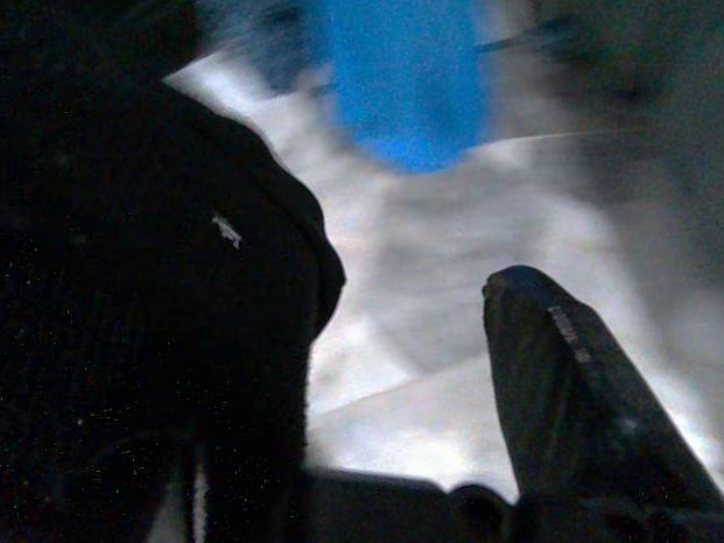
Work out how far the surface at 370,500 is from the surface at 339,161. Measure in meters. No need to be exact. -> Around 0.95m.
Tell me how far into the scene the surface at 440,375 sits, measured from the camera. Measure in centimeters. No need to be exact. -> Around 73cm.
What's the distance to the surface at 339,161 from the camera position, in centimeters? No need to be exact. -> Approximately 97cm.
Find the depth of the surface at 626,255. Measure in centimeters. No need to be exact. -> I'd say 78cm.
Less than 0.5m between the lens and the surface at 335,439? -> No.
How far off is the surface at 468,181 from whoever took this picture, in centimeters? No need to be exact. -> 88cm or so.
